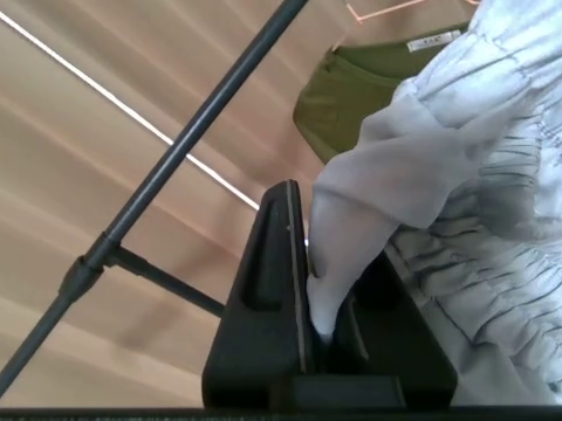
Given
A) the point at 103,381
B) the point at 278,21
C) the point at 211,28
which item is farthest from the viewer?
the point at 103,381

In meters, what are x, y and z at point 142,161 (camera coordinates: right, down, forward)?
(-0.258, -0.090, 0.705)

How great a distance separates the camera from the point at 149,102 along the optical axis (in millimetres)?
657

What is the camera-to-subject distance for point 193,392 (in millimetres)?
948

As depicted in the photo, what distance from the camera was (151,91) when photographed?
25.97 inches

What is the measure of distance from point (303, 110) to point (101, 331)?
1.867ft

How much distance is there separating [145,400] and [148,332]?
0.218 m

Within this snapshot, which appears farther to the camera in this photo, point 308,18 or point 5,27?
point 308,18

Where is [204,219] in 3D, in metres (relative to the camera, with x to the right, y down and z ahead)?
(-0.163, 0.018, 0.801)

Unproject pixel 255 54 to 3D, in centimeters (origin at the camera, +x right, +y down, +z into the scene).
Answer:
(-2.9, -17.4, 42.8)

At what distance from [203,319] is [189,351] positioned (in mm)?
76

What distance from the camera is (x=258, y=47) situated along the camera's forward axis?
425 millimetres

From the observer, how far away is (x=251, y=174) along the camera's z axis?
2.475ft

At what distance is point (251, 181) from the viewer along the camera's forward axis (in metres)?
0.752

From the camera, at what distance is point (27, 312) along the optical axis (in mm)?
661

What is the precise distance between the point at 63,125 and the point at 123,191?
15.4 centimetres

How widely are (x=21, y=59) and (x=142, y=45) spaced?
18.1 cm

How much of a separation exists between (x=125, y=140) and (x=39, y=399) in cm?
55.8

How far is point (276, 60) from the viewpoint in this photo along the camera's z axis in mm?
715

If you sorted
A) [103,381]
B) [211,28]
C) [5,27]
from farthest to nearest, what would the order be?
[103,381] > [211,28] > [5,27]

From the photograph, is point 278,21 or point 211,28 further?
point 211,28

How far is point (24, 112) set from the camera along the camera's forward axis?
616 mm

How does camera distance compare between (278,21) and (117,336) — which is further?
(117,336)
